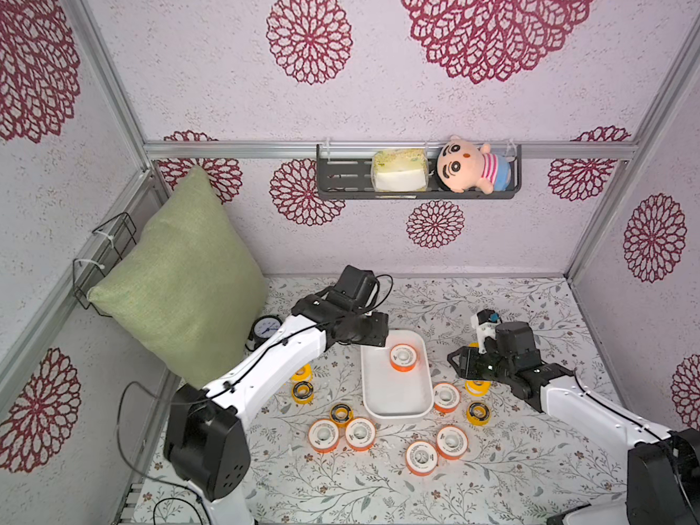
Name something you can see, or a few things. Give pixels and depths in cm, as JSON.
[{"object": "orange white tape roll", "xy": [322, 436], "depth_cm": 90.1}, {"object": "orange white tape roll", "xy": [403, 357], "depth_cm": 103.3}, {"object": "orange white tape roll", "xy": [446, 397], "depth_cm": 96.2}, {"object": "orange white tape roll", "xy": [360, 433], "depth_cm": 90.5}, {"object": "orange white tape roll", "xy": [452, 441], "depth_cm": 89.8}, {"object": "green square pillow", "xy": [192, 237], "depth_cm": 86.8}]
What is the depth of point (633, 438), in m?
0.47
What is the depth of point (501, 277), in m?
1.25
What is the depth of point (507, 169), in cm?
89.1
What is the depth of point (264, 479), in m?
0.85
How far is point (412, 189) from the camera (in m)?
0.92
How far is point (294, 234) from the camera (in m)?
1.17
